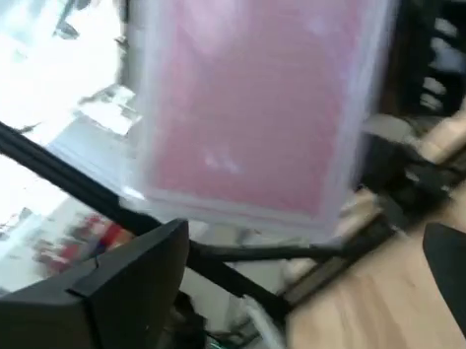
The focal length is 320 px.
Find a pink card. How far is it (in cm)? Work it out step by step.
Pixel: (261, 73)
Edges: (141, 95), (363, 118)
Apparent size = sqrt((363 - 141)^2 + (118 - 95)^2) = 223 px
Actual size: about 6.0 cm
Distance from the camera = focal length * actual size / apparent size = 320 * 6.0 / 223 = 8.6 cm
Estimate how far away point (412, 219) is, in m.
0.568
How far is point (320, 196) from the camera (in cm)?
9.2
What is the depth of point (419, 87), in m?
0.154
